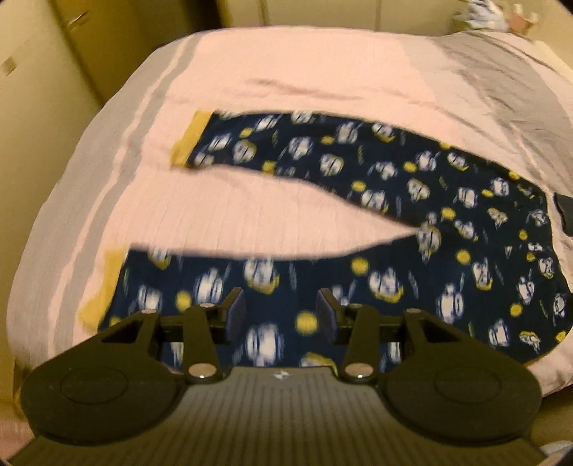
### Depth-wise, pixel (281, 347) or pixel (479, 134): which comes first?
pixel (281, 347)

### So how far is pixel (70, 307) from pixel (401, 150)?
772 mm

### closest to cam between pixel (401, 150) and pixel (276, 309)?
pixel (276, 309)

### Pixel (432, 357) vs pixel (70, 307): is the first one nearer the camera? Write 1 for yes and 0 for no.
1

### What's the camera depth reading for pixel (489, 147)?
511 mm

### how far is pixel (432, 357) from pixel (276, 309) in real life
326 mm

